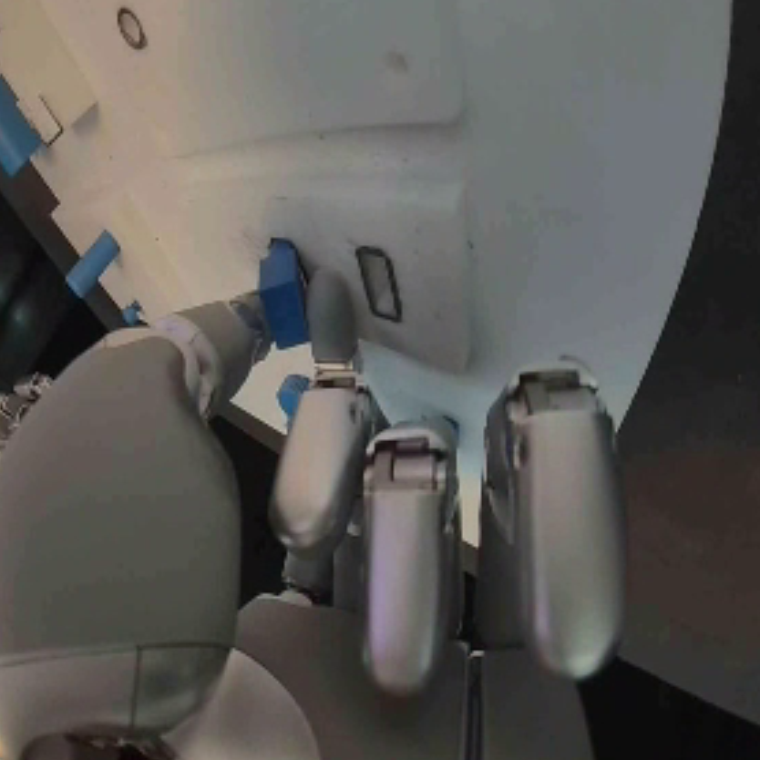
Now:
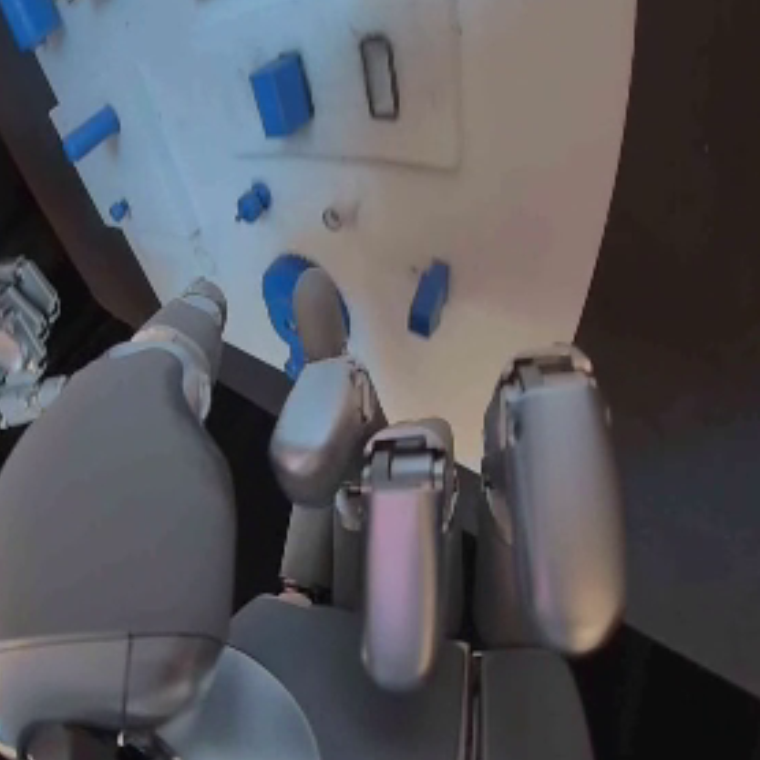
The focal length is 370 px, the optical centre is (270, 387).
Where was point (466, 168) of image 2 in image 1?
[475, 359]
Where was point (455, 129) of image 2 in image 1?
[462, 338]
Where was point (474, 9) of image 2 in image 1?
[488, 225]
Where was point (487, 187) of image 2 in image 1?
[497, 377]
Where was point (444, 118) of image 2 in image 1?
[450, 330]
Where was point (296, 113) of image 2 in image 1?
[294, 306]
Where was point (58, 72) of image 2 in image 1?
[54, 181]
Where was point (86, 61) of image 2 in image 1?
[78, 180]
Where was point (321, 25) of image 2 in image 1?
[312, 223]
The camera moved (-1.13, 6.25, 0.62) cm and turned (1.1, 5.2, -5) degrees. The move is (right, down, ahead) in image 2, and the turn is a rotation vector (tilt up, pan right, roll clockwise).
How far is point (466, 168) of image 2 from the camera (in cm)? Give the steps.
Match in image 1: (475, 359)
Lens distortion: too large to triangulate
Depth by eye ≈ 11.2 cm
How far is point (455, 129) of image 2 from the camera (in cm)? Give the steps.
Match in image 1: (462, 338)
Lens distortion: too large to triangulate
Depth by eye ≈ 10.1 cm
